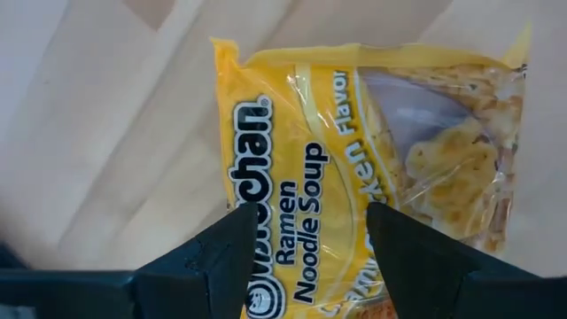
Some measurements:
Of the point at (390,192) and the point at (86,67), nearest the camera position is the point at (390,192).
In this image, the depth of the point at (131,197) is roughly 0.16 m.
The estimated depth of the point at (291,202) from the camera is 0.11 m.
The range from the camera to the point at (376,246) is 0.10 m.
